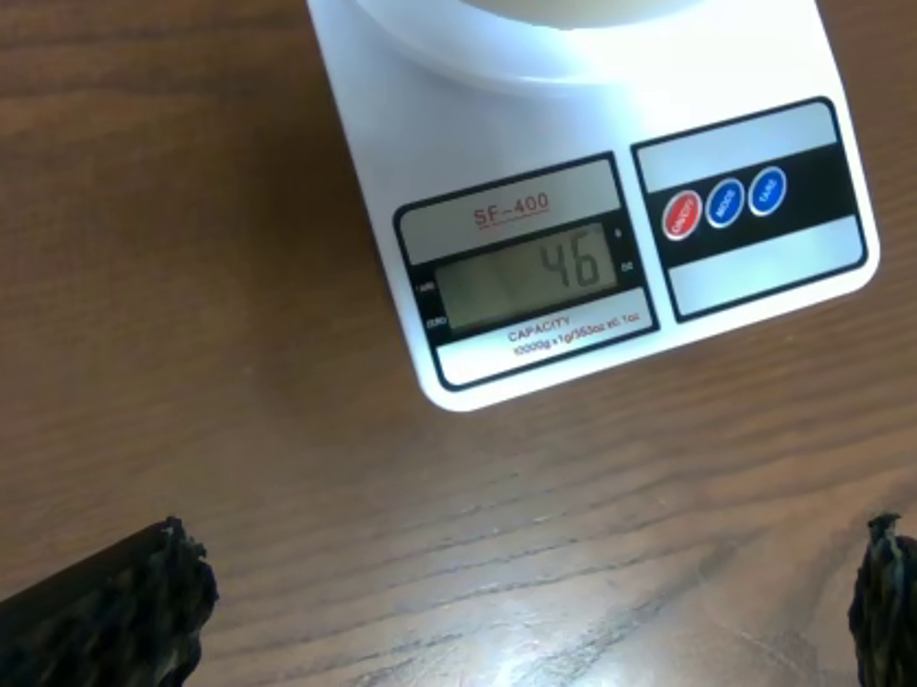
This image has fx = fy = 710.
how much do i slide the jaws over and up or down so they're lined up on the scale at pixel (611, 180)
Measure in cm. Right by 2.3 cm; up by 1.8 cm.
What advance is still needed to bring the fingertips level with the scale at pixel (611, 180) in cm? 13.7 cm.
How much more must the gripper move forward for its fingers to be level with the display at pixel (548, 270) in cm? 12.4 cm.
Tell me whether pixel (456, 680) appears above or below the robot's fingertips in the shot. Below.
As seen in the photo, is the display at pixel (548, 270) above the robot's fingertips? Yes.
